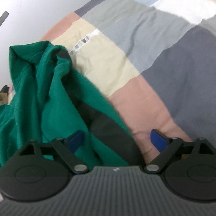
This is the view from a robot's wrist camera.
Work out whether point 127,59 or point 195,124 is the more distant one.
Point 127,59

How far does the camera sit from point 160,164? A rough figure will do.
0.06 m

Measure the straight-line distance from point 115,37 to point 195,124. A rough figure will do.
0.23 m

